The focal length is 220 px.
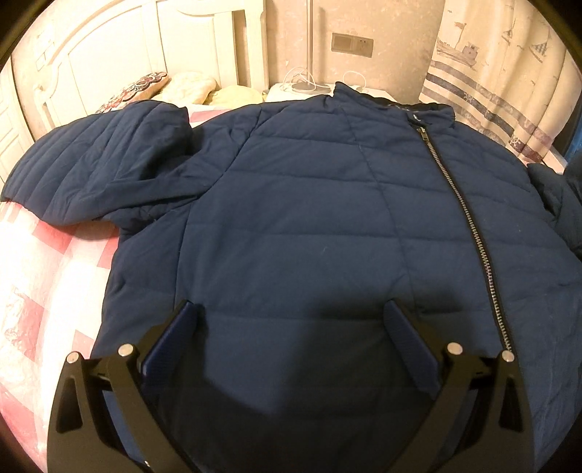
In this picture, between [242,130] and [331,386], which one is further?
[242,130]

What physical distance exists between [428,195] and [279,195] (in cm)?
11.5

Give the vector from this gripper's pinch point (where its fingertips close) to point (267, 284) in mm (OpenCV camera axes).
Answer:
(-11, -12, -20)

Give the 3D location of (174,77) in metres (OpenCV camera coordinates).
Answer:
(-0.457, -0.646, 0.633)

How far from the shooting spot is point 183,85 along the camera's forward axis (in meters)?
0.610

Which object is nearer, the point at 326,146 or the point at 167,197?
the point at 167,197

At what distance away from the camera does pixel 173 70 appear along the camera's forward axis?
0.669 meters

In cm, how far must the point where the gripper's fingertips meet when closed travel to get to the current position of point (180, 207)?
9.3

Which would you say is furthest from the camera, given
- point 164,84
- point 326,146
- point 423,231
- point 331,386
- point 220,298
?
point 164,84

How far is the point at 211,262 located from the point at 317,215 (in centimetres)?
6.8

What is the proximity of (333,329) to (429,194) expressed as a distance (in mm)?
130

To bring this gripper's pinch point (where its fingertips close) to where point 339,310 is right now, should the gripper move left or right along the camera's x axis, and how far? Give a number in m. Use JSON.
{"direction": "right", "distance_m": 0.024}

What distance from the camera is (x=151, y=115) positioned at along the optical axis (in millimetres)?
154

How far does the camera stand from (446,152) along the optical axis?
0.609 ft

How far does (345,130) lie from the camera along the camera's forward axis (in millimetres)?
194

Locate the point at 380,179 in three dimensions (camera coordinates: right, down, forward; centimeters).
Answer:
(6.9, -4.6, 15.7)

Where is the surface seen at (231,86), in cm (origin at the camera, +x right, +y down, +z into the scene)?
(-23.7, -62.4, 74.1)

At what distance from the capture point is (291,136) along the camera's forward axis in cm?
18.6

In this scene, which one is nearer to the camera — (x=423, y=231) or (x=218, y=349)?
(x=218, y=349)

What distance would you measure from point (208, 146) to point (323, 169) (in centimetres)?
10.4

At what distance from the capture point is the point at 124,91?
1.620 feet

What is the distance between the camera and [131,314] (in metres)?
0.097

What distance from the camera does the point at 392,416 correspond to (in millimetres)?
70

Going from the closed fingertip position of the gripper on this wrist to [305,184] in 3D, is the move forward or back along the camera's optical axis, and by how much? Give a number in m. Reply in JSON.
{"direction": "forward", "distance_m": 0.021}

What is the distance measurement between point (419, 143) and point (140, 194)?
0.844 feet

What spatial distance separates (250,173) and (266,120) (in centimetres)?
8.6

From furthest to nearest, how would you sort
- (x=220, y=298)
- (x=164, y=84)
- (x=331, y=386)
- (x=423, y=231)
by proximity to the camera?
(x=164, y=84)
(x=423, y=231)
(x=220, y=298)
(x=331, y=386)
